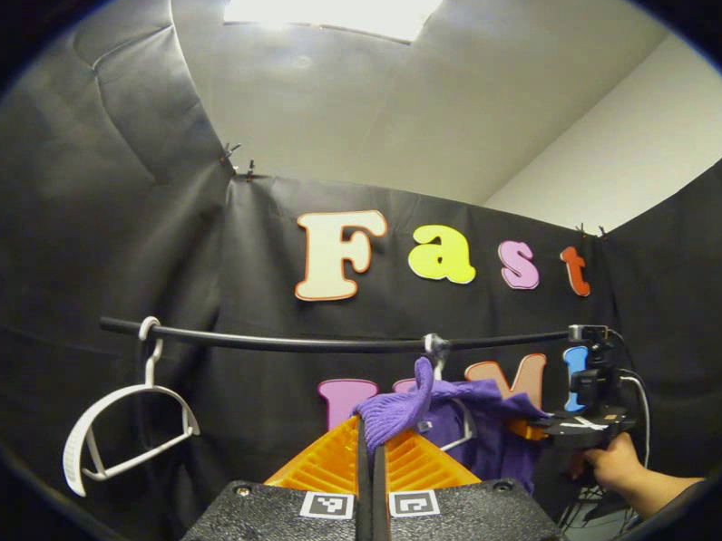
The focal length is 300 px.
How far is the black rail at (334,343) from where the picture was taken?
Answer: 31.1 centimeters.
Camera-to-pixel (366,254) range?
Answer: 82.0 centimeters.
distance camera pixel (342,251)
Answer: 81.2 centimeters.
